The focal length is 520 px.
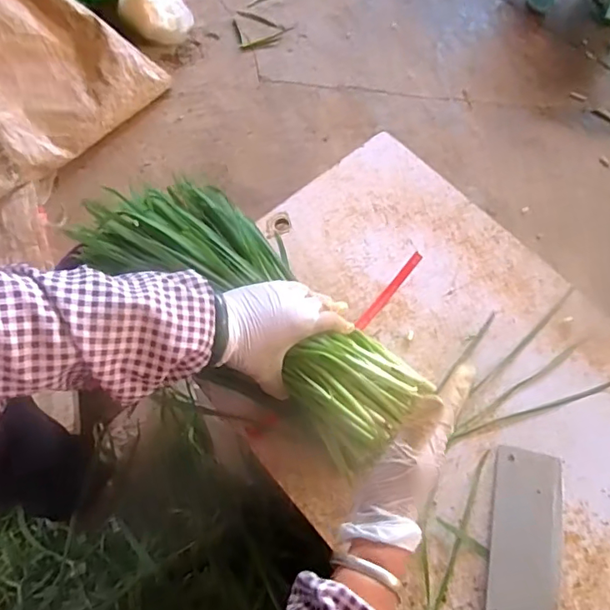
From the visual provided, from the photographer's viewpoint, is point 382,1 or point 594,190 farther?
point 382,1

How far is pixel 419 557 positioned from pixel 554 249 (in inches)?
28.34

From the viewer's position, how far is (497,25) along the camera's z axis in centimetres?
132.3

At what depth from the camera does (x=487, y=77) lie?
1233 millimetres

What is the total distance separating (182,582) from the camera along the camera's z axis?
62.8 cm

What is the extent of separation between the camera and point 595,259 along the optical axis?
3.235 feet

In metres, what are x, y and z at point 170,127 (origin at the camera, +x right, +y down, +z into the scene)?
(-0.299, -0.393, 1.183)

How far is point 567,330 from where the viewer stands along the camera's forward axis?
589mm

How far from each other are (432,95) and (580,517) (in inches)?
38.56

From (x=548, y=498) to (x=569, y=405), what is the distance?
106 mm

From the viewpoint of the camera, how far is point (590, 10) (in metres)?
1.316

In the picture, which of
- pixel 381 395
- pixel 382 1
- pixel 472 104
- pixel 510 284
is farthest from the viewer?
pixel 382 1

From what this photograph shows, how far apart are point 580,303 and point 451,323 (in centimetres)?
15.0

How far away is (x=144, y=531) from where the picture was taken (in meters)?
0.687

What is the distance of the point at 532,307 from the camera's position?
60.5 centimetres

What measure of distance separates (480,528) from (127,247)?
0.486 m

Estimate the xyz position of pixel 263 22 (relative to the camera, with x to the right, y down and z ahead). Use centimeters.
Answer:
(-10.1, -69.4, 132.3)

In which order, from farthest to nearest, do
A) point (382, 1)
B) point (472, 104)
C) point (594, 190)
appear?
point (382, 1), point (472, 104), point (594, 190)

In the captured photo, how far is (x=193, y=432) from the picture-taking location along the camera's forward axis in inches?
31.13

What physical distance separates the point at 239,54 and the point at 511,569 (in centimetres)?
121.2

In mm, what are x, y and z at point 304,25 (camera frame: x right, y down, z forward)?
(-1, -683, 1317)

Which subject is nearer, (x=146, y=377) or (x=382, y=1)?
(x=146, y=377)

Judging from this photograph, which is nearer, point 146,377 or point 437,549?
point 146,377
